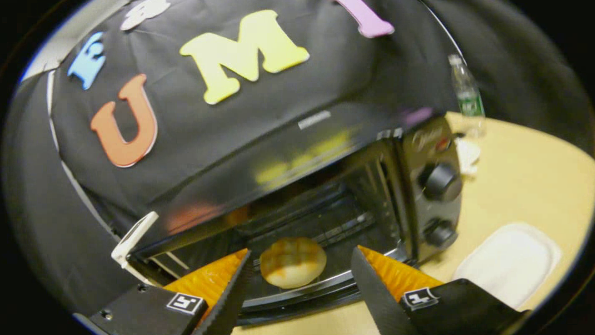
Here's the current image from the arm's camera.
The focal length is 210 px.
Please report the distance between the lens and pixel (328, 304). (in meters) The z-distance from the camera to pixel (328, 304) is 0.184 meters.
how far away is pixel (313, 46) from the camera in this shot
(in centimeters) The camera is separated from pixel (313, 46) by 51.2 centimeters.
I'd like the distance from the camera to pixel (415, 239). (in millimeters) The depth of pixel (415, 239) is 171 millimeters.
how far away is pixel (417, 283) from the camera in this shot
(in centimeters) Relative to the camera, pixel (417, 283) sits at a depth of 7.3 centimeters.
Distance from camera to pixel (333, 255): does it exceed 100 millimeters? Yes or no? Yes
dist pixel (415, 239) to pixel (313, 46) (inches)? As the crow flies, pixel (415, 239) to pixel (313, 46) is 24.5 inches.
